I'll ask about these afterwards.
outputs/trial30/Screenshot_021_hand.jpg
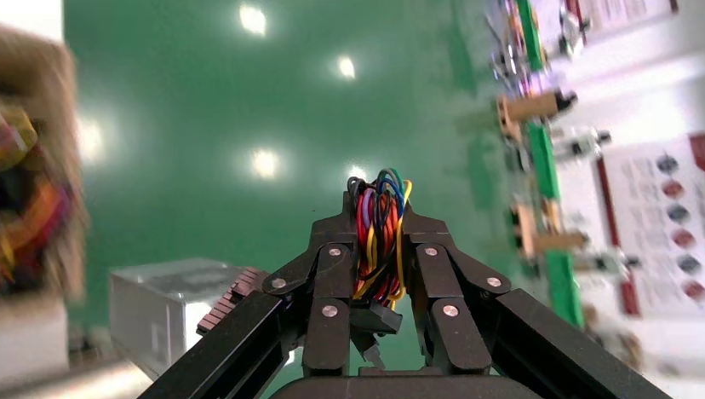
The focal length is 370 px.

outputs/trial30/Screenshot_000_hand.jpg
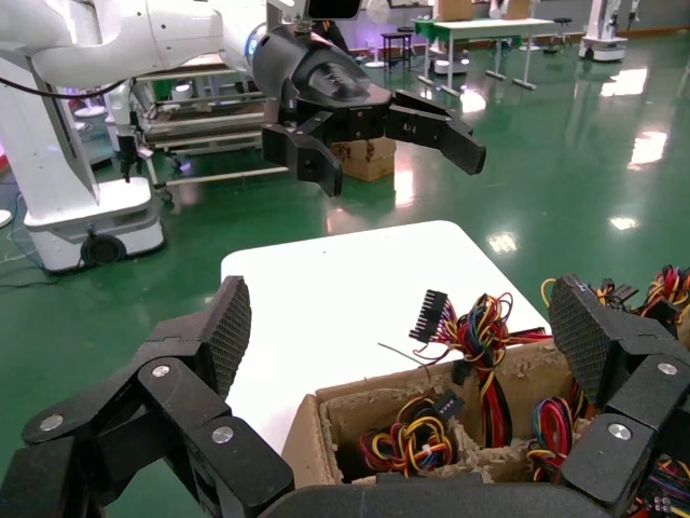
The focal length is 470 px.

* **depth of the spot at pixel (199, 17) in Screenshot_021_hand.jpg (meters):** 1.56
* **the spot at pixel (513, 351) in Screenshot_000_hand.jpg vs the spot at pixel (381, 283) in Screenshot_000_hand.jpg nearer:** spot at pixel (513, 351) in Screenshot_000_hand.jpg
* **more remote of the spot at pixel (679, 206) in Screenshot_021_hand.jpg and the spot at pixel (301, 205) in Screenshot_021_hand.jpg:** spot at pixel (679, 206) in Screenshot_021_hand.jpg
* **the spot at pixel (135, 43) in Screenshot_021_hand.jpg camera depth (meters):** 1.33
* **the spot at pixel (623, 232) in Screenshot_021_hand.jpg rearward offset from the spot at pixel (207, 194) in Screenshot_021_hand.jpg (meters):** 4.73
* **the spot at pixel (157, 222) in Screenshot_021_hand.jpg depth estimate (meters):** 1.31
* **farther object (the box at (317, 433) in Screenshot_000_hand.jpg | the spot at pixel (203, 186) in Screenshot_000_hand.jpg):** spot at pixel (203, 186) in Screenshot_000_hand.jpg
